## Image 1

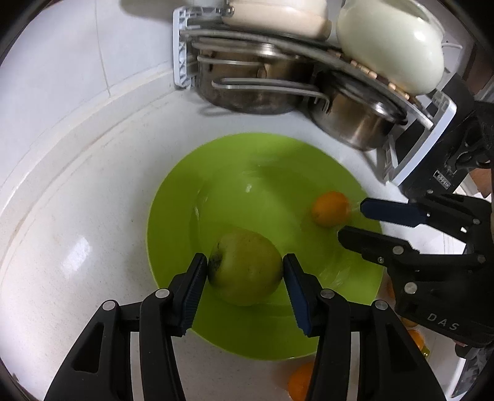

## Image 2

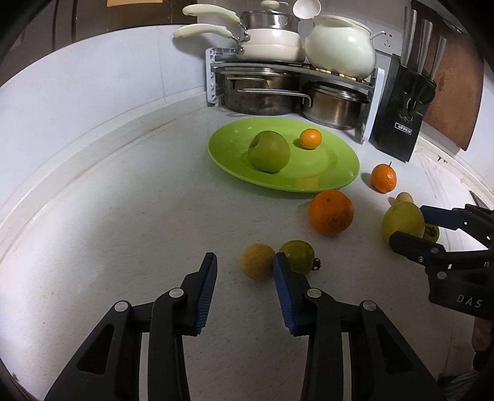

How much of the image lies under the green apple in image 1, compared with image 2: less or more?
less
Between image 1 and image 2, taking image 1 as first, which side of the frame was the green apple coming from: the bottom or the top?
the bottom
